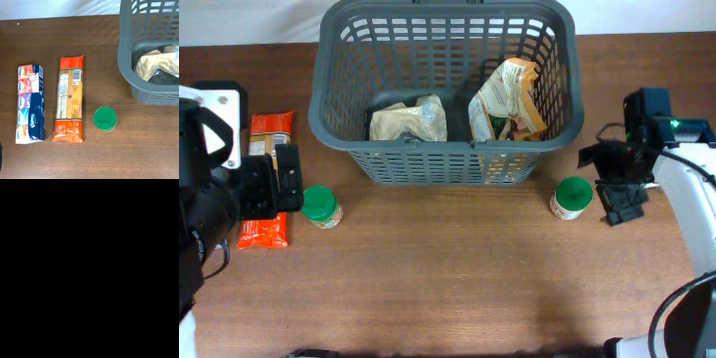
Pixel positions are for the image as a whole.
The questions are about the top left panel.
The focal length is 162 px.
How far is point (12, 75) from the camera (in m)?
0.63
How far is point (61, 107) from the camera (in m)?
0.53
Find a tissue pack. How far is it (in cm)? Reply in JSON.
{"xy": [31, 104], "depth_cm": 52.1}
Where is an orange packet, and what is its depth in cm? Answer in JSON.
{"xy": [69, 105], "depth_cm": 53.1}
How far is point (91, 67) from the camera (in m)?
0.60
